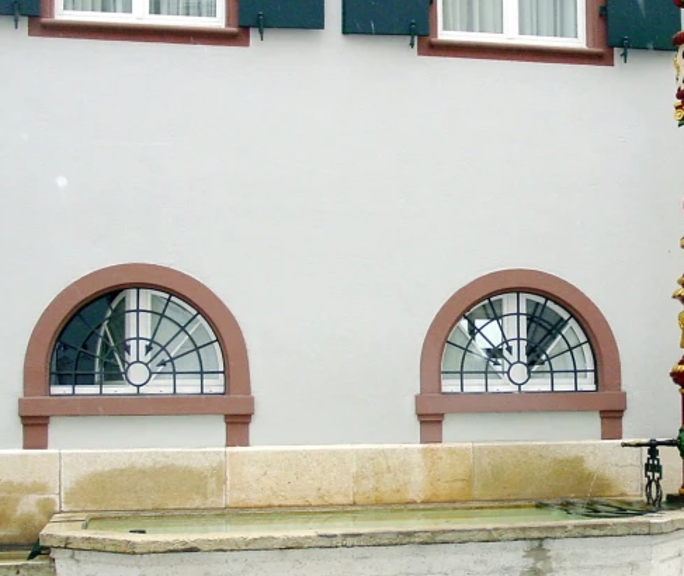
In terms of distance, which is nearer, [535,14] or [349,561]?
[349,561]

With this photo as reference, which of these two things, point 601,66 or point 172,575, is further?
point 601,66

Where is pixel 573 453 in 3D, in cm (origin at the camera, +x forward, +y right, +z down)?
(866, 164, 117)

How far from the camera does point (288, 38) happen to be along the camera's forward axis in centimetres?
871

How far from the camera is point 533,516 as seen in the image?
25.9ft

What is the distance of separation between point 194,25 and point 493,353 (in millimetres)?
3122

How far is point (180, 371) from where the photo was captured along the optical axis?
8.50 m

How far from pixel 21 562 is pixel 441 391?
319cm

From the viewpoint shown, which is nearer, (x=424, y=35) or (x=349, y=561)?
(x=349, y=561)

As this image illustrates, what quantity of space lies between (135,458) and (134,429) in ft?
0.68

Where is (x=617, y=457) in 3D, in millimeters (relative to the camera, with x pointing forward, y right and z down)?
(8724, 1971, 1212)

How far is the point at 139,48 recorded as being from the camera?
28.1ft

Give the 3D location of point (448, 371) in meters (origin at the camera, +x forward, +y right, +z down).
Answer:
(8.82, 0.77, 0.60)

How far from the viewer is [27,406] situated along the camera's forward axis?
8.12 m

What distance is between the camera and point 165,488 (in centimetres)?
818

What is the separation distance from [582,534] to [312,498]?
2157 mm

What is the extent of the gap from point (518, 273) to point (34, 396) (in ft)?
11.3

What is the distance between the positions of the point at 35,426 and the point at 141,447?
70 centimetres

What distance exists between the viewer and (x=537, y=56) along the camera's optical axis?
29.6 ft

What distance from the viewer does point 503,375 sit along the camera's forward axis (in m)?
8.85

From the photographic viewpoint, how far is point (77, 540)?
661cm
